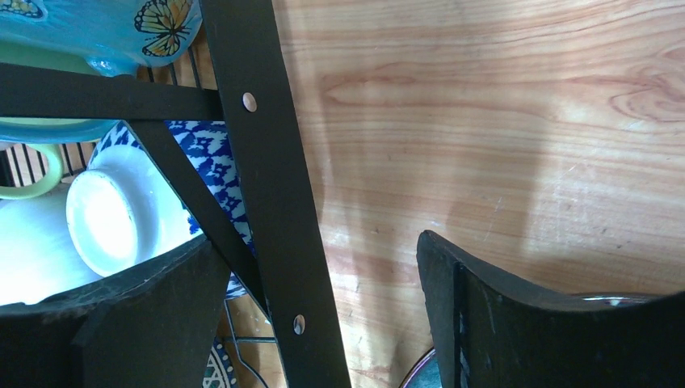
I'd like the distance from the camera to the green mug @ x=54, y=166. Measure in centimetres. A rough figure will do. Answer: 23 centimetres.
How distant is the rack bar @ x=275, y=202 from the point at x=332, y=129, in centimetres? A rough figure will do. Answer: 6 centimetres.
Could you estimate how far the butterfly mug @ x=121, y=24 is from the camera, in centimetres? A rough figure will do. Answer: 17 centimetres.
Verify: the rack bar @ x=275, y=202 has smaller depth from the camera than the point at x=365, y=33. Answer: Yes.
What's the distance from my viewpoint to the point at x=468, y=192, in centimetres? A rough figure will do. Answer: 16 centimetres.
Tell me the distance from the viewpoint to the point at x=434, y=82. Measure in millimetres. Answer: 162 millimetres.
